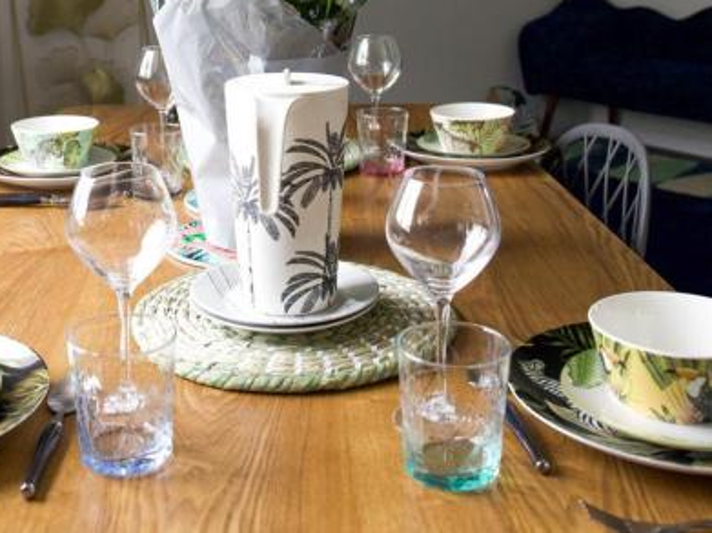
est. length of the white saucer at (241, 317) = 0.7 ft
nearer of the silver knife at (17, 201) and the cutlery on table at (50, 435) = the cutlery on table
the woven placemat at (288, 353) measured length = 1.1 ft
